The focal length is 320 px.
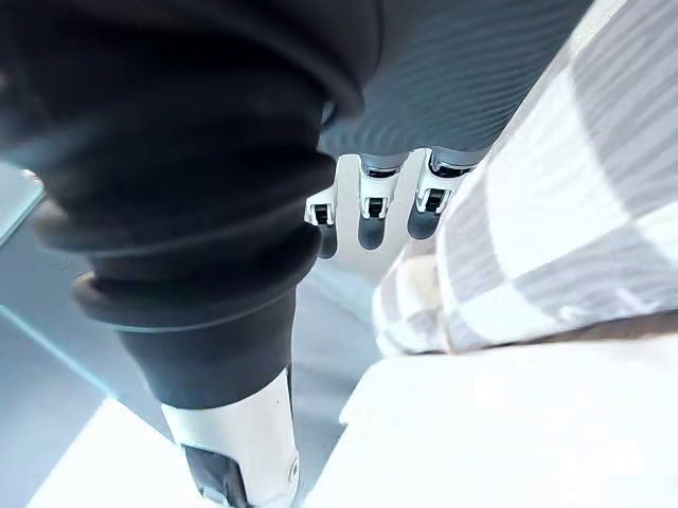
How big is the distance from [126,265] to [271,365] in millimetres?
48

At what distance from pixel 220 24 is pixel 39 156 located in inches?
2.04

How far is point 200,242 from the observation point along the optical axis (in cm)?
6.7

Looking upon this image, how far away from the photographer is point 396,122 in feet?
0.40

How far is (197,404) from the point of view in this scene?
0.09 meters

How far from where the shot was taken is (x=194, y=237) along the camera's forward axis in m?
0.06

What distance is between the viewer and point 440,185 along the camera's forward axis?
0.548 feet

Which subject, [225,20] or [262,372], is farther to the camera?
[262,372]

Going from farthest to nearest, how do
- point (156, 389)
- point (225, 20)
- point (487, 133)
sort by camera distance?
point (487, 133) > point (156, 389) > point (225, 20)

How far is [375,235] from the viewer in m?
0.21

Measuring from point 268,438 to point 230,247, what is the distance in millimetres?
59

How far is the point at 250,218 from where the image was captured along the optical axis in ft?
0.23

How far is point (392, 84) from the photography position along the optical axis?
9.6 cm

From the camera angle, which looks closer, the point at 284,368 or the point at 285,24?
the point at 285,24

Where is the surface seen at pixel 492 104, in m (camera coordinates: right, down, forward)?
(0.053, -0.054, 0.106)

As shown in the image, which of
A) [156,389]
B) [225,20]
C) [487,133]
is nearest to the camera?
[225,20]

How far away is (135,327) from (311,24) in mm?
85

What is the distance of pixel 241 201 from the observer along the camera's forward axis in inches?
2.11

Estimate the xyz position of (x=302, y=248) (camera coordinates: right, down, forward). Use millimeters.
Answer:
(-8, -5, 91)

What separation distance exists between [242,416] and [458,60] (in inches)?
4.58

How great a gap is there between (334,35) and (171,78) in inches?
2.12

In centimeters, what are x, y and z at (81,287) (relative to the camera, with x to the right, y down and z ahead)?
(-6.7, 0.6, 8.6)
